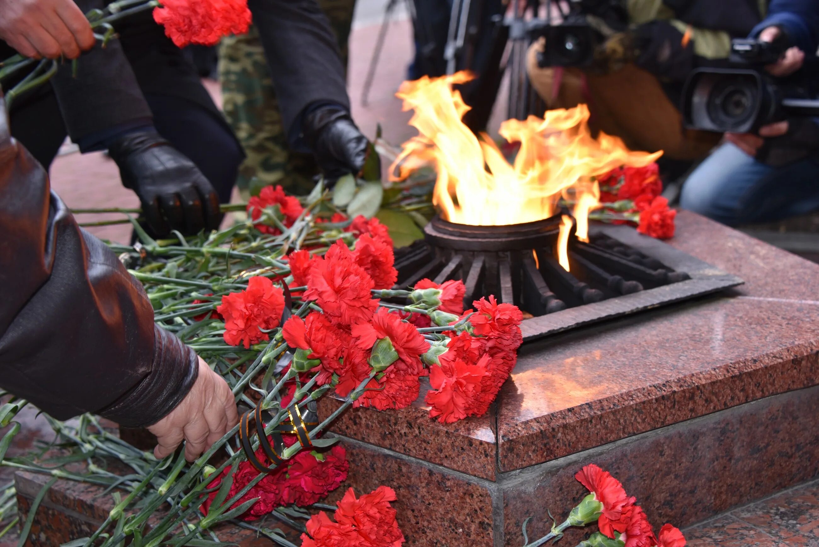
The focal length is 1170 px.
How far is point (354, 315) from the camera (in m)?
1.124
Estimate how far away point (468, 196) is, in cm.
147.5
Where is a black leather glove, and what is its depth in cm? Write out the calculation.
Position in the image: (165, 183)
Opposite edges: (121, 138), (208, 229)
Size in pixels = √((208 − 121)² + (229 − 138)²) = 126 px
True size ≈ 16.2 cm
Distance from the camera = focal length × true size / size in pixels = 1170 × 16.2 / 126 = 150.4 cm
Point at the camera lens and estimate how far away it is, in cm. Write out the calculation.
Position in the image: (732, 102)
Opposite edges: (714, 121), (752, 83)
Size in pixels = √((752 − 714)² + (121 − 83)²) = 54 px
True size ≈ 8.5 cm
Distance from the camera = focal length × true size / size in pixels = 1170 × 8.5 / 54 = 184.2 cm
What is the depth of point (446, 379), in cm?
110.1
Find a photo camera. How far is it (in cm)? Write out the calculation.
Position in the image: (569, 43)
Opposite edges: (537, 56), (598, 32)
Size in pixels = √((598 − 537)² + (56 − 32)²) = 66 px
True size ≈ 12.4 cm
Distance from the camera = focal length × true size / size in pixels = 1170 × 12.4 / 66 = 219.8 cm
